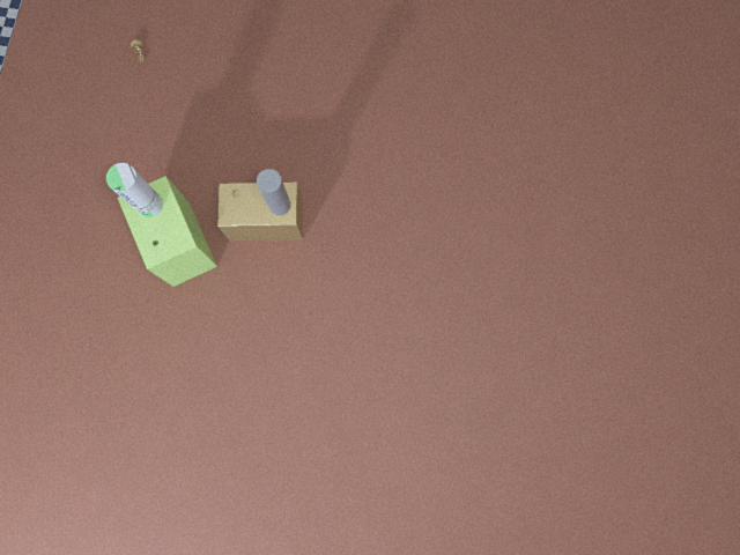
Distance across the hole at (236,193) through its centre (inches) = 0.4
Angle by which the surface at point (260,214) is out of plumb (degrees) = 90
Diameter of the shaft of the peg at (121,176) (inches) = 0.9
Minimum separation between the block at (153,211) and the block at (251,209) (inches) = 0.8
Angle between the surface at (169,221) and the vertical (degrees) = 90
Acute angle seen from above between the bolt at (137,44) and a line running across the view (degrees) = 70
